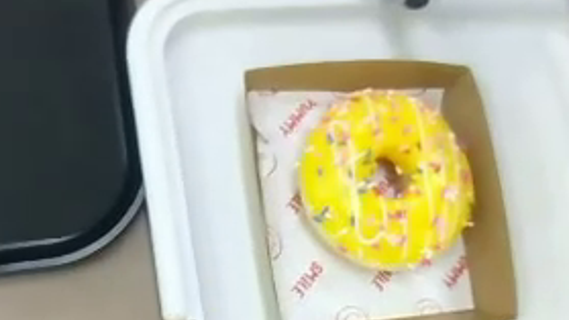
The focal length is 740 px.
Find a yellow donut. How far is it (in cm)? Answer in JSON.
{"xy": [384, 178], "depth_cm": 36.7}
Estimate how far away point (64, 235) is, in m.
0.37
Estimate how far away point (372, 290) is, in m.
0.38
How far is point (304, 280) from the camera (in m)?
0.38
